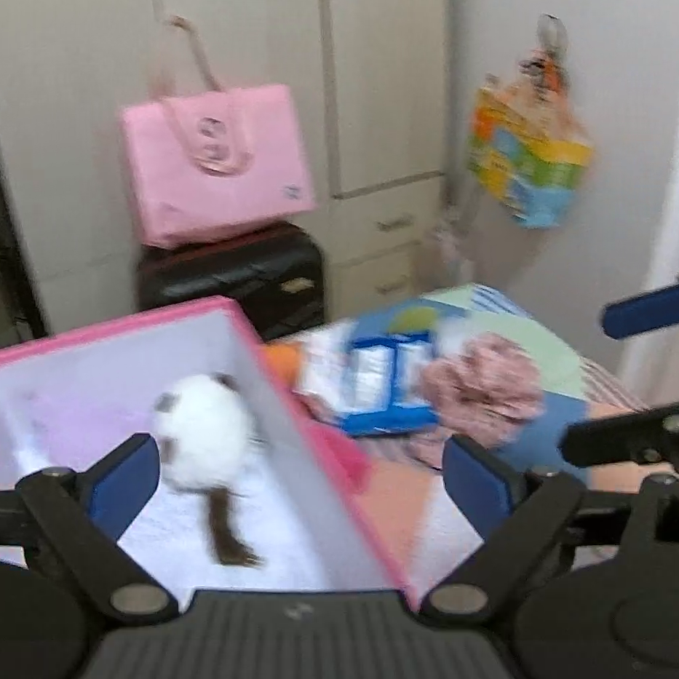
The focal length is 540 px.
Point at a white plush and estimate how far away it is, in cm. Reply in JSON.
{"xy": [206, 423], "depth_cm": 37.7}
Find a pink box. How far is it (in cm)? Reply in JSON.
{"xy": [60, 399], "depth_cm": 40.9}
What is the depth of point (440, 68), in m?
1.24
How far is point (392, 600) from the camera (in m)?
0.06
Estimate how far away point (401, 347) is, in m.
0.51
